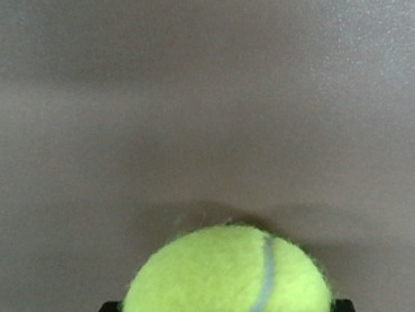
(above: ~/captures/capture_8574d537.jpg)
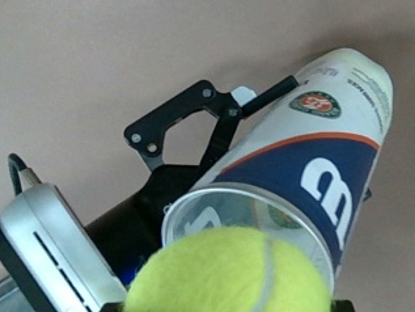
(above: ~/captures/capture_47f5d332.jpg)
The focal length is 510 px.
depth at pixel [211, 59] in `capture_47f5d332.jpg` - 42.3 centimetres
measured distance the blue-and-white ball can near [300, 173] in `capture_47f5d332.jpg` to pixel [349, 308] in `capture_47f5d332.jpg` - 7.6 centimetres
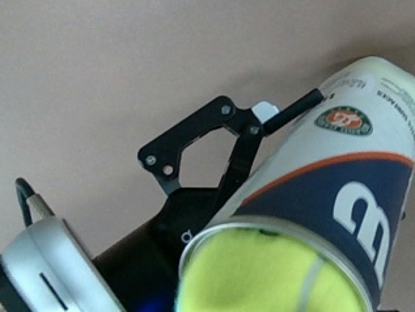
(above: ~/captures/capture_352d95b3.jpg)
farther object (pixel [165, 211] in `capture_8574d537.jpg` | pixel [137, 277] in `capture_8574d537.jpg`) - pixel [165, 211] in `capture_8574d537.jpg`
